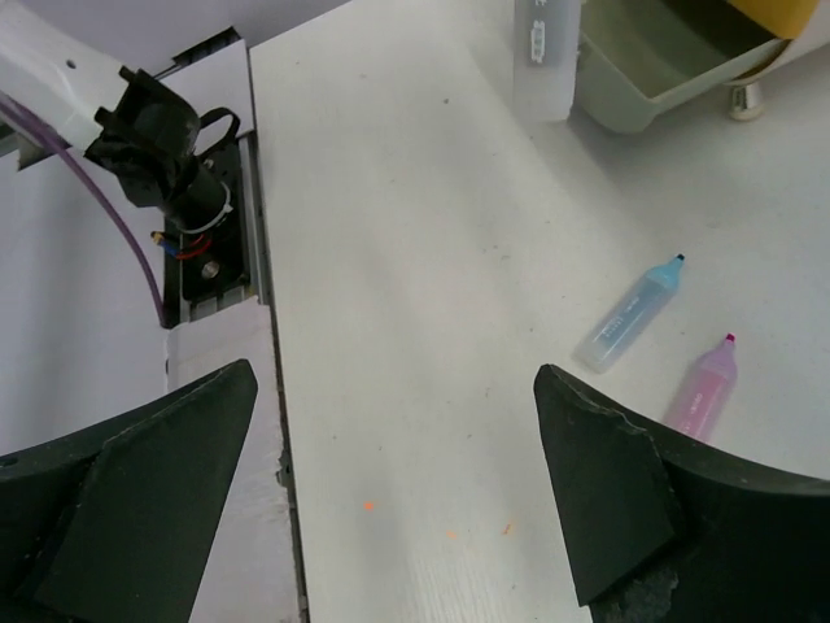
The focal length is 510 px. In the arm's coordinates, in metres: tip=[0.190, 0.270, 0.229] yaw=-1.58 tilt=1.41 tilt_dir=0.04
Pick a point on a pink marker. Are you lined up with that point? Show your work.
Pink marker: at (698, 403)
Where the gripper would land if lowered vertically: (499, 502)
Gap right in the image: about 0.127 m
Gap up in the image: about 0.049 m
Image right, in the arm's axes = (cos(yaw), sin(yaw)) = (cos(-1.58), sin(-1.58)) = (-0.009, -1.000)
Image up, in the arm's axes = (-sin(yaw), cos(yaw)) = (1.000, -0.009)
Move = gap right * image right + gap up * image up = 0.127 * (-0.009, -1.000) + 0.049 * (1.000, -0.009) = (0.048, -0.127) m
Target = tip + move = (0.190, 0.270) + (0.048, -0.127) = (0.238, 0.143) m
Length of the move = sqrt(0.048^2 + (-0.127)^2) = 0.136 m
Lined up (within 0.02 m)? 0.136 >= 0.02, so no
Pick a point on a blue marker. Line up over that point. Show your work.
Blue marker: at (638, 308)
Where the gripper would land if lowered vertically: (499, 502)
Gap right in the image: about 0.106 m
Gap up in the image: about 0.118 m
Image right, in the arm's axes = (cos(yaw), sin(yaw)) = (cos(-1.58), sin(-1.58)) = (-0.009, -1.000)
Image up, in the arm's axes = (-sin(yaw), cos(yaw)) = (1.000, -0.009)
Move = gap right * image right + gap up * image up = 0.106 * (-0.009, -1.000) + 0.118 * (1.000, -0.009) = (0.117, -0.107) m
Target = tip + move = (0.190, 0.270) + (0.117, -0.107) = (0.307, 0.163) m
Length of the move = sqrt(0.117^2 + (-0.107)^2) = 0.159 m
Lined up to begin with (within 0.02 m)? 0.159 >= 0.02, so no
